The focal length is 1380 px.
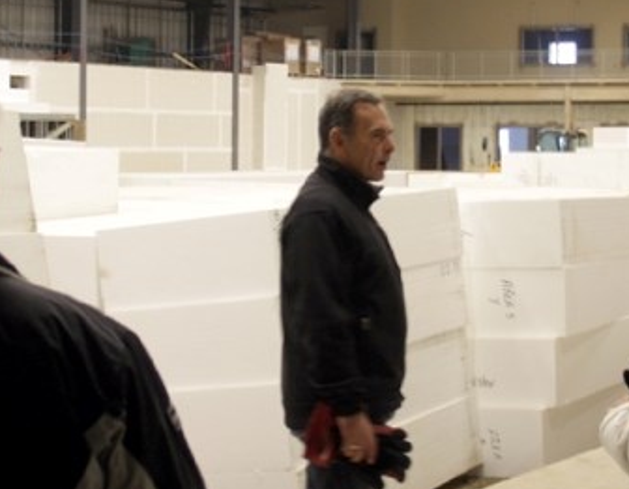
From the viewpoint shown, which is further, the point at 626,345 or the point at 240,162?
the point at 240,162

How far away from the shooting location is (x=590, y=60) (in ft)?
102

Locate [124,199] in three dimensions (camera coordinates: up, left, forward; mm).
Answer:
(290, 1206, 8919)

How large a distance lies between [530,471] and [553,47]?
87.1 feet

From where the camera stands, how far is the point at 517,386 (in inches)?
272

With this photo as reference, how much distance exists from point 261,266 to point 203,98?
67.2 feet

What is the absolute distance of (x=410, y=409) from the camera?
6.25 metres

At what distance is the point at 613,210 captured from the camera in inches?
291

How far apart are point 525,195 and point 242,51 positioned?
21.7 m

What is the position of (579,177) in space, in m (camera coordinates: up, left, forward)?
(0.65, -2.58, 13.38)

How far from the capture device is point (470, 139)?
32392mm

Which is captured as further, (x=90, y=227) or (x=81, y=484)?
(x=90, y=227)

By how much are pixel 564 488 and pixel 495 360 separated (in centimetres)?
115

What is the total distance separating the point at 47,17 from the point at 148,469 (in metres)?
30.1

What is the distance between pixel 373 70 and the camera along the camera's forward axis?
1258 inches

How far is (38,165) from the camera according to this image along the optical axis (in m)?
6.18

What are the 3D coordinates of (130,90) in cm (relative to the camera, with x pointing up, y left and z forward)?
(270, 322, 2440)

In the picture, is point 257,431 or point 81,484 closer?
point 81,484

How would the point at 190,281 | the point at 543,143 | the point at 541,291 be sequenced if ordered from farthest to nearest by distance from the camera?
the point at 543,143 → the point at 541,291 → the point at 190,281

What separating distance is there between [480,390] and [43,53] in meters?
24.8

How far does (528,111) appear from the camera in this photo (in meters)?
31.7

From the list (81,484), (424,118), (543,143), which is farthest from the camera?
(424,118)

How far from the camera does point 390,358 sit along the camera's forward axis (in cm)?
342
